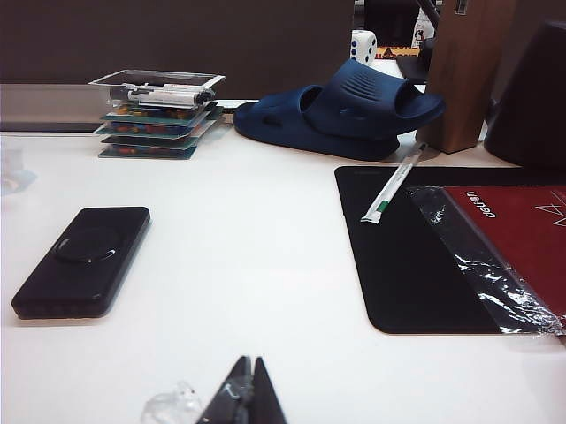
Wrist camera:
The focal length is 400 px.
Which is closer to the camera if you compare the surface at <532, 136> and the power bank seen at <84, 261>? power bank seen at <84, 261>
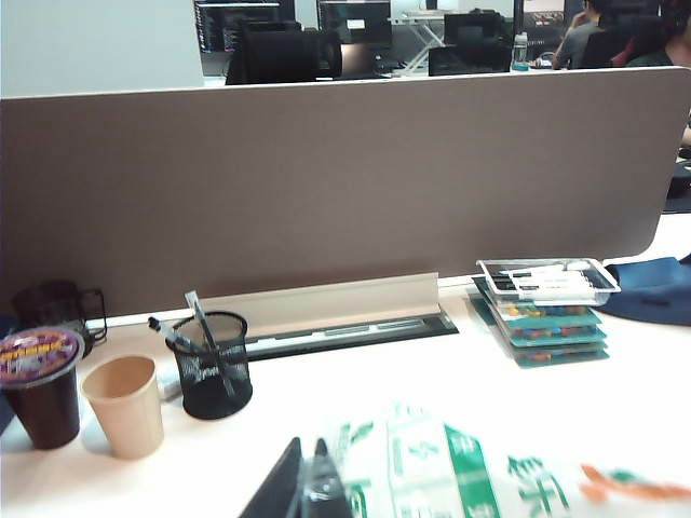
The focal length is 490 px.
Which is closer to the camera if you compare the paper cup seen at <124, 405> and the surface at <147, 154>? paper cup seen at <124, 405>
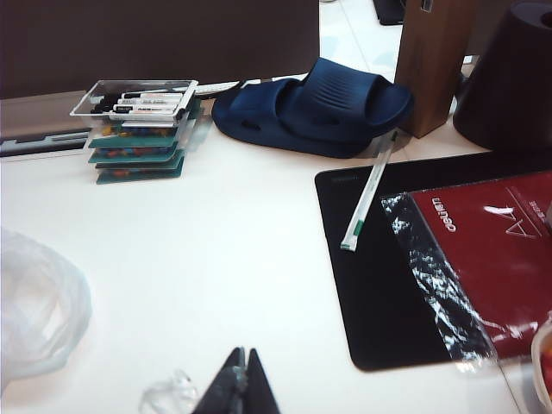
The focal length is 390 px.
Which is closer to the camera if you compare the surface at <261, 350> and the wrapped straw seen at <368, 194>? surface at <261, 350>
